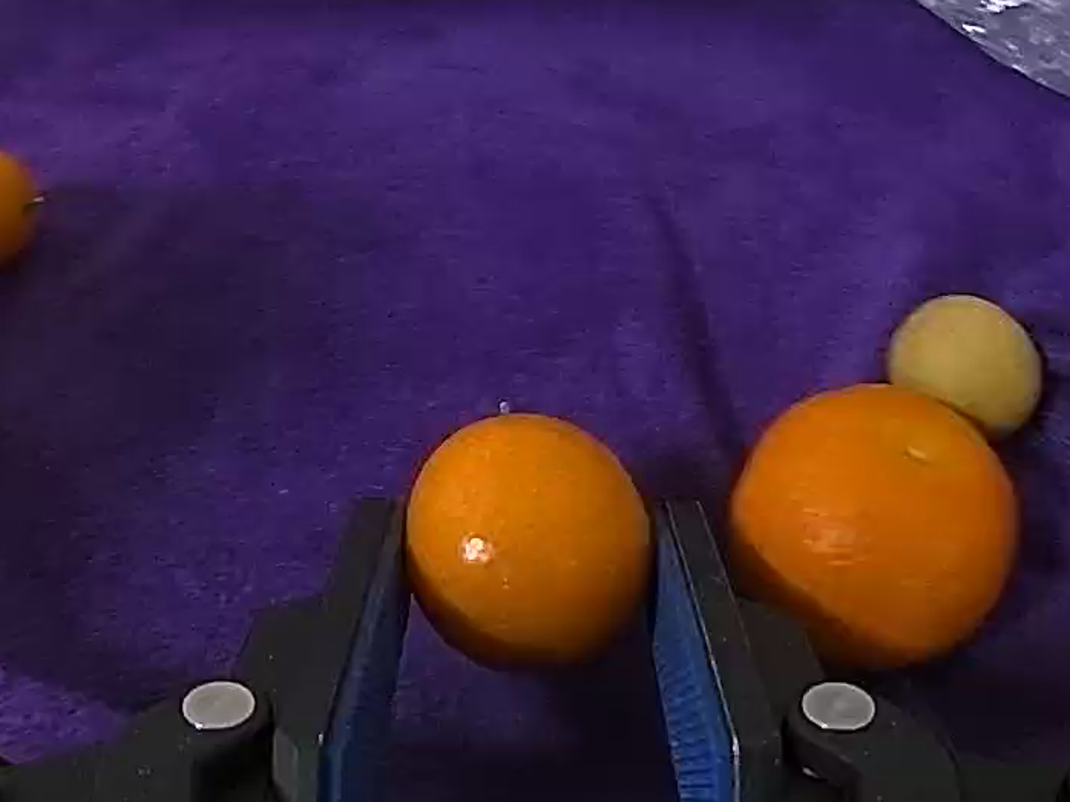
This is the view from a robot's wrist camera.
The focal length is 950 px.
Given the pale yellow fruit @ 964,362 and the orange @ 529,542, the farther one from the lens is the pale yellow fruit.
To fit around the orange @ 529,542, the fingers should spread 1.1 in.
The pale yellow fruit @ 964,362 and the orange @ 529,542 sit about 3.0 in from each other.
